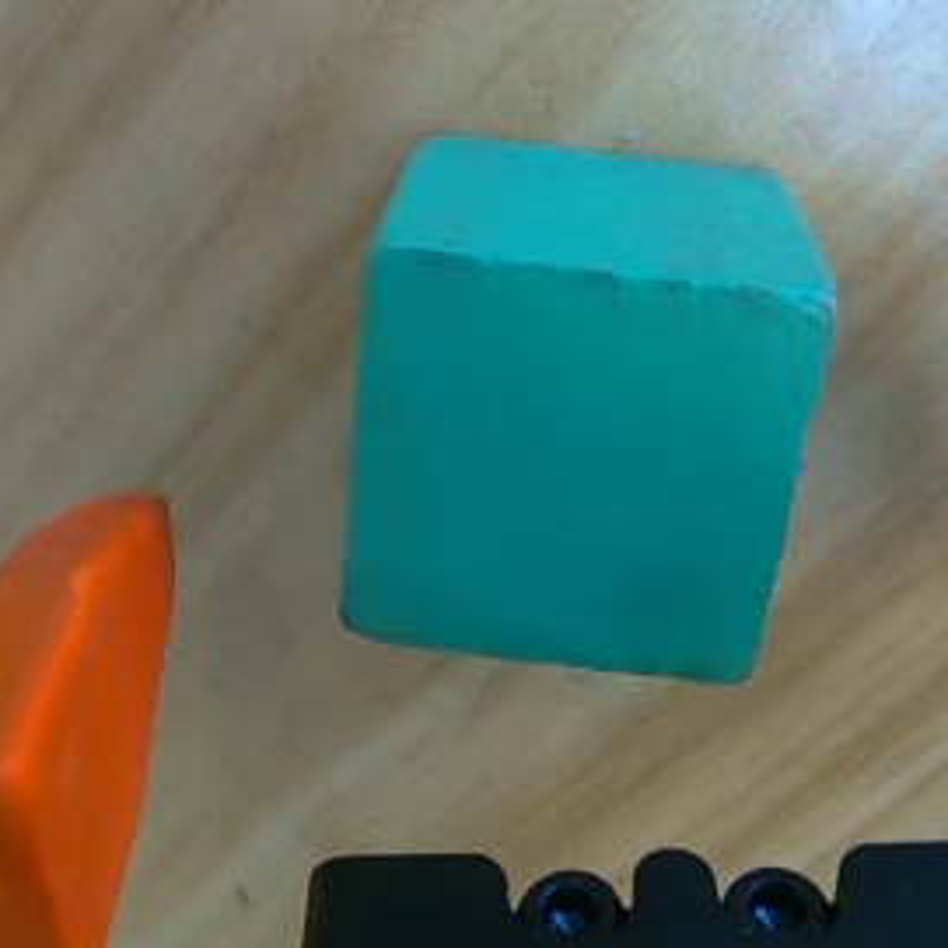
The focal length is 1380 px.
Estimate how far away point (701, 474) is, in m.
0.123
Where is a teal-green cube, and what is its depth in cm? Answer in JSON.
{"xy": [596, 334], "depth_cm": 11.8}
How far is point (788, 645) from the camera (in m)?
0.179
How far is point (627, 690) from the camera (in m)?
0.184
